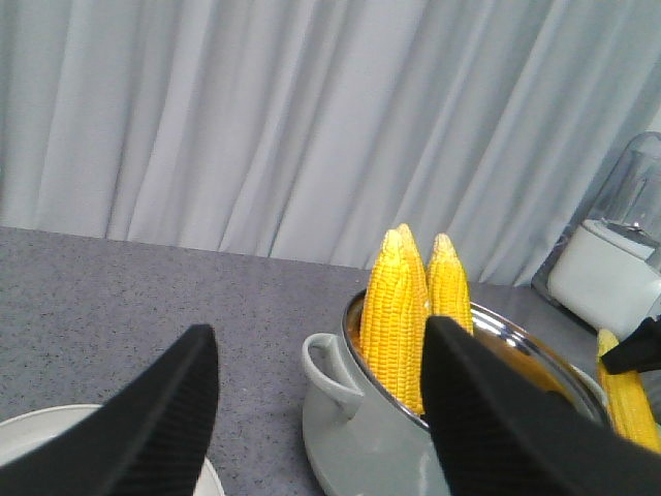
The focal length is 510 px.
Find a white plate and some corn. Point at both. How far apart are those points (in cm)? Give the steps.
White plate: at (24, 433), depth ≈ 38.1 cm
Corn: at (446, 274), depth ≈ 51.9 cm
Offset across the image ≈ 36.3 cm
Depth offset = 51.9 - 38.1 = 13.8 cm
Total distance = √(offset across the image² + depth offset²) = √(36.3² + 13.8²) = 38.8 cm
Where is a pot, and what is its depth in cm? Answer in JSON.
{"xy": [368, 444], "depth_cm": 37.7}
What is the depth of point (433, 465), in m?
0.351
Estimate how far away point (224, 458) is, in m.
0.440
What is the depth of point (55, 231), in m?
0.687
